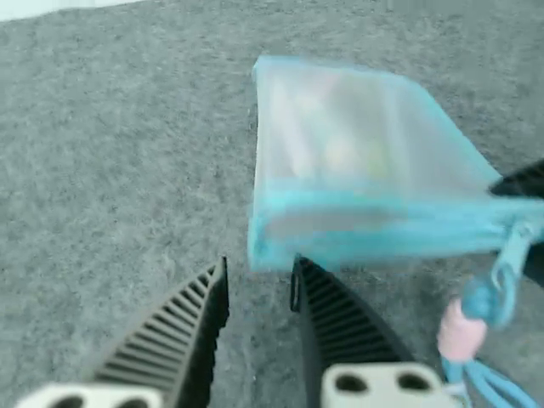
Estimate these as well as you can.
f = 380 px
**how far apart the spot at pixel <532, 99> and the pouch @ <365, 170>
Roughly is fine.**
14 cm.

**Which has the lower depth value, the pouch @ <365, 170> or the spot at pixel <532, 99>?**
The pouch @ <365, 170>.

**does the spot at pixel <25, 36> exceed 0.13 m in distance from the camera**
Yes.

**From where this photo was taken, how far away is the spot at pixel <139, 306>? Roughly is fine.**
20 cm.

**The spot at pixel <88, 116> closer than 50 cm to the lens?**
Yes.

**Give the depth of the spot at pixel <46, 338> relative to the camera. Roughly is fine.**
20 cm.

